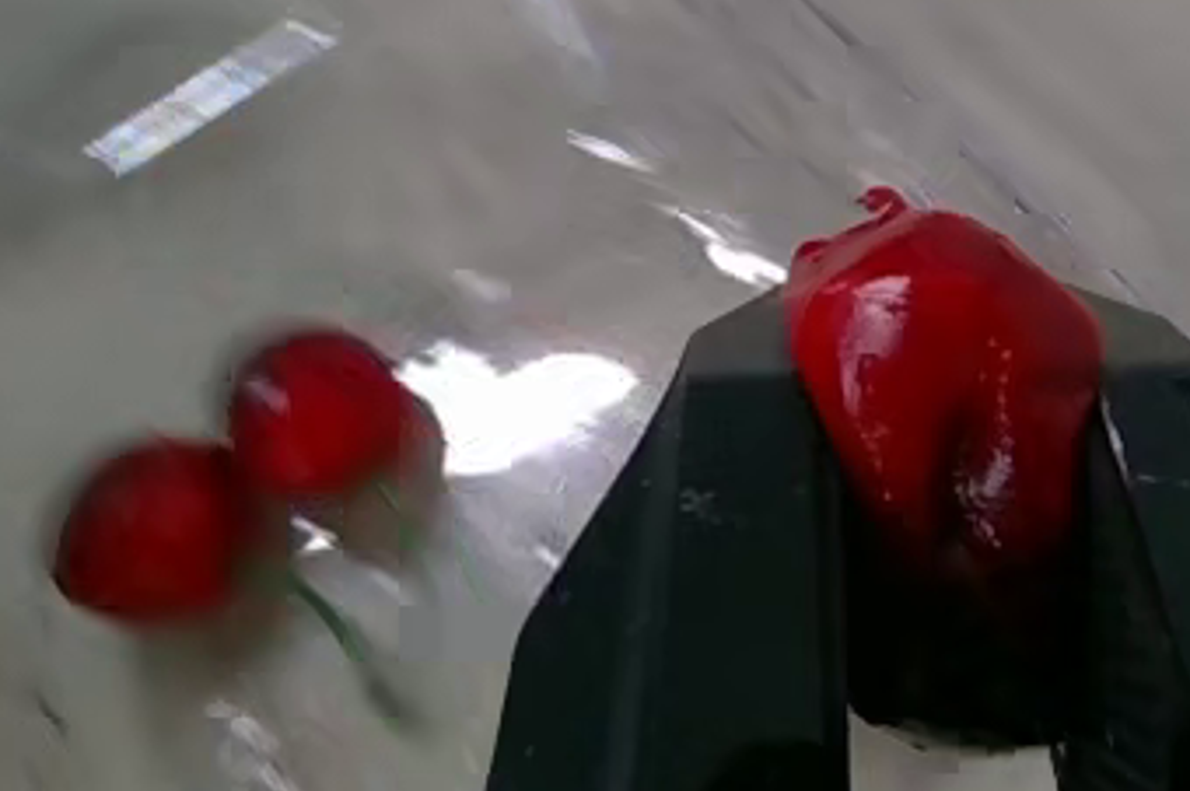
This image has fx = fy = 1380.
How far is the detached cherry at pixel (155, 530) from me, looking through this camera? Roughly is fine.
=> Depth: 9 inches.
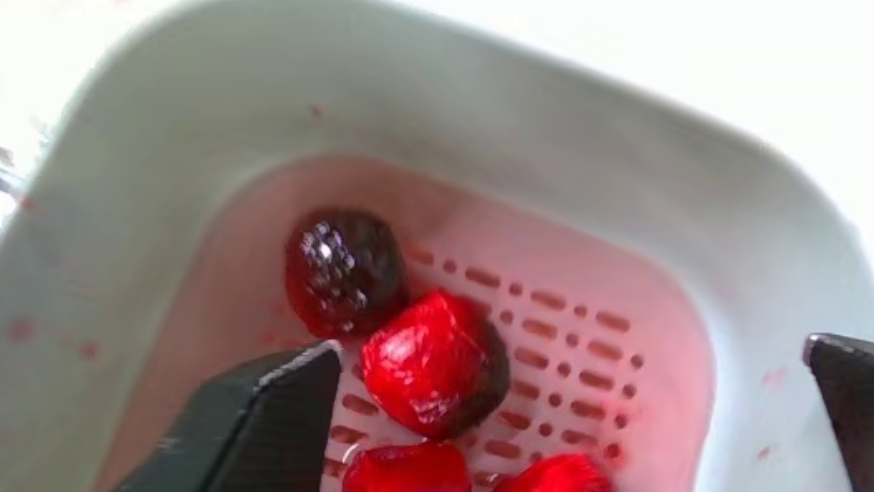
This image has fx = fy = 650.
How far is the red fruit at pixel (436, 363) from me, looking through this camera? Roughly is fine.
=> Depth: 5 inches.
